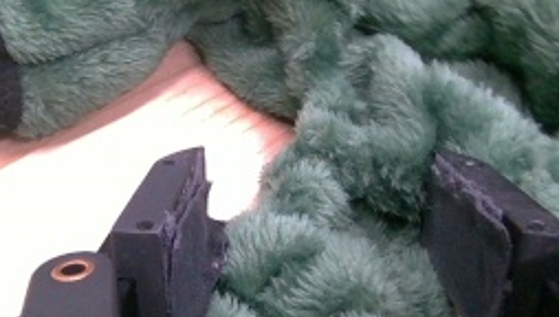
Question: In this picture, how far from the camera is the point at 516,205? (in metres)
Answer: 0.075 metres

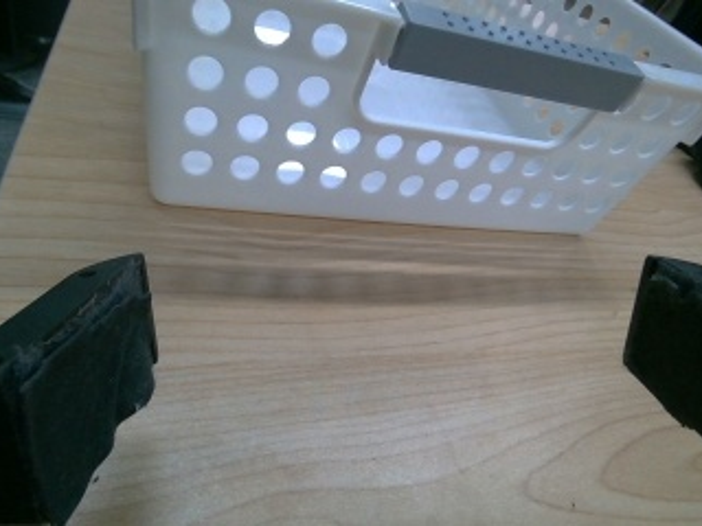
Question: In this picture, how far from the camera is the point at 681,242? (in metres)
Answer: 0.254 metres

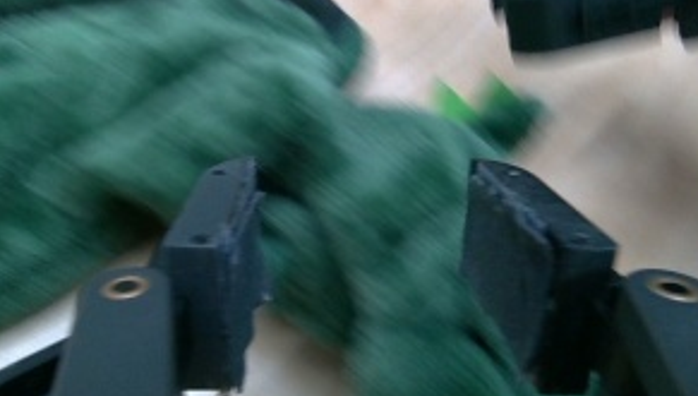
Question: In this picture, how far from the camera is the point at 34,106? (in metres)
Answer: 0.150 metres

